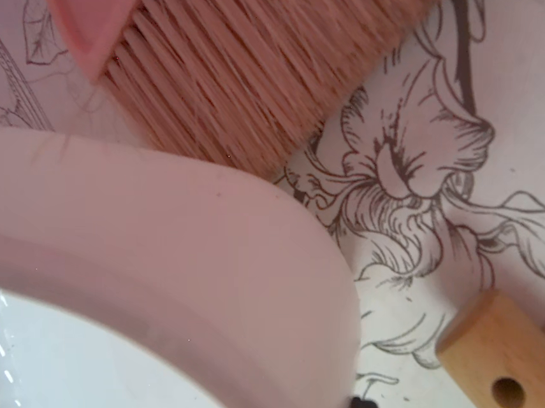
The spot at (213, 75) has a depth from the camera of 12.9 cm.
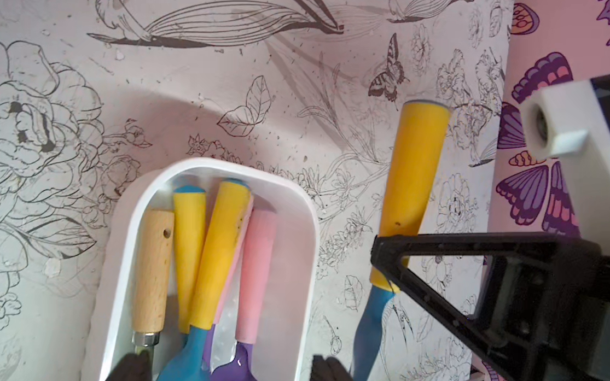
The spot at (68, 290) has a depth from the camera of 22.7 cm.
